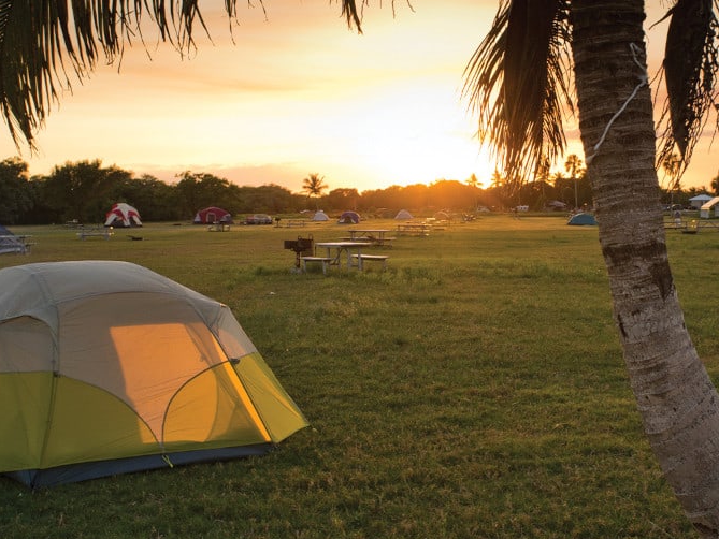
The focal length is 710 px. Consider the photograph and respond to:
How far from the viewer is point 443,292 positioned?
15.2 meters

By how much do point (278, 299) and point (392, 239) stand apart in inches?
827

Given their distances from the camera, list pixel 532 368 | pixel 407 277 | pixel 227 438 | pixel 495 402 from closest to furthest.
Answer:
1. pixel 227 438
2. pixel 495 402
3. pixel 532 368
4. pixel 407 277

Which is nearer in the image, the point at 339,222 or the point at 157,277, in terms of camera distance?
the point at 157,277

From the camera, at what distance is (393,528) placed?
15.1 feet

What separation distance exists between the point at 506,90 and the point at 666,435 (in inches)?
67.5

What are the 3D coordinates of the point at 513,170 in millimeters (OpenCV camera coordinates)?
(801, -518, 3669)

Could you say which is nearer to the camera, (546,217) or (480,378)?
(480,378)

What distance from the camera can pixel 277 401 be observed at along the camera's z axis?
6.36 metres

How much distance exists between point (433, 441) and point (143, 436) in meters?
2.45

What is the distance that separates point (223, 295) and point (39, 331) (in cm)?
987

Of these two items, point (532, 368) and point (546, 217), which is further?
point (546, 217)

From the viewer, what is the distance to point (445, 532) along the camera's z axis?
4541 millimetres

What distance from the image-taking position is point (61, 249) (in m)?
32.0

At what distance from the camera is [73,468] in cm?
536

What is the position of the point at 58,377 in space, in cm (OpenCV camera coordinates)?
(-230, 82, 540)

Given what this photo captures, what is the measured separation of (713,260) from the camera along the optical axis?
22212 millimetres

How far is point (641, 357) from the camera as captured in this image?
290cm

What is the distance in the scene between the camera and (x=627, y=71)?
279cm

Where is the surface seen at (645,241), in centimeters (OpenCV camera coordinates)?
(114, -11, 280)

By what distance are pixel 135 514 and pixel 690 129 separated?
4142 mm

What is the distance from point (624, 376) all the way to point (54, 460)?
20.2 feet

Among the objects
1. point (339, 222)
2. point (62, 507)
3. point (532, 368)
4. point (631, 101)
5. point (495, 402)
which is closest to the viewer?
point (631, 101)
